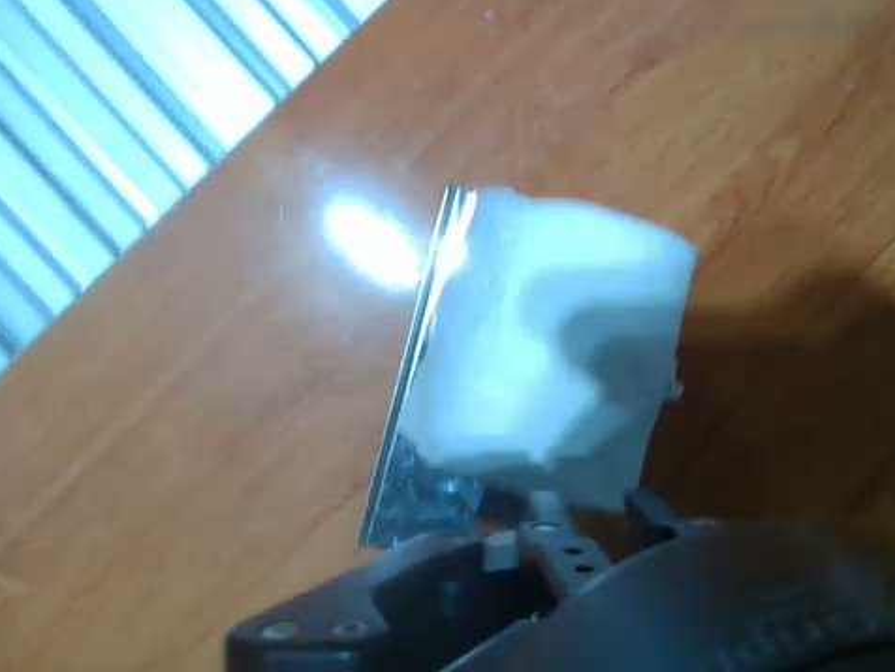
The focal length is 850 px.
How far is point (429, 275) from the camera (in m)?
0.42
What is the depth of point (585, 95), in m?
0.42
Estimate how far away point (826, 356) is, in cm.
42.8
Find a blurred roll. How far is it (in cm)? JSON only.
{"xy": [548, 352], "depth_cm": 31.2}
